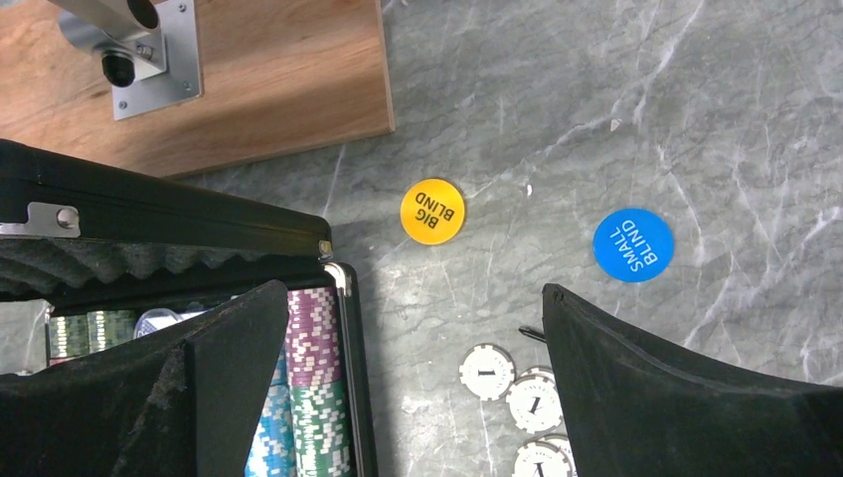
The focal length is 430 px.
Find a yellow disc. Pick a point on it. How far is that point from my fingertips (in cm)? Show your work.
Where the fingertips would meet: pixel (412, 290), depth ≈ 14.9 cm
Yellow disc: pixel (432, 210), depth ≈ 32.9 cm
Forward = object depth − fingertip depth = 32.9 − 14.9 = 18.0 cm
Right of the fingertips ≈ 0.8 cm
Down from the fingertips ≈ -3.9 cm
Total distance = √(forward² + right² + down²) = √(18.0² + 0.8² + (-3.9)²) = 18.4 cm
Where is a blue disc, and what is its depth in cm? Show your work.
Pixel: (632, 243)
Edges: (633, 208), (633, 282)
Size in pixels = 282 − 208 = 74 px
Real size ≈ 5.1 cm
Depth = focal length × real size ÷ size in pixels = 430 × 5.1 ÷ 74 = 29.6 cm
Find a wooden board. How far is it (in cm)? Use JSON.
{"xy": [249, 90], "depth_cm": 36.8}
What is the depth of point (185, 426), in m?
0.087
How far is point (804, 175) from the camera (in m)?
0.271
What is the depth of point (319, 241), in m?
0.287
